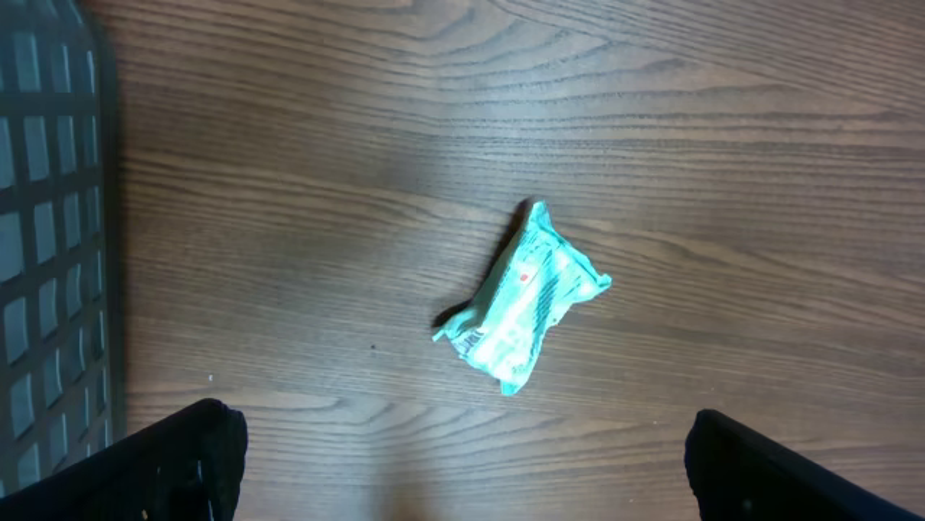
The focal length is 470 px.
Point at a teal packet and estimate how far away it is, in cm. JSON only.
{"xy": [544, 277], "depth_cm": 31.2}
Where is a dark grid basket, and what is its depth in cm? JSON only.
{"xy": [62, 418], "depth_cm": 23.6}
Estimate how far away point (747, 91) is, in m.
0.328
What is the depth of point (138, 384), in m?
0.334
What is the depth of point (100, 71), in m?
0.247
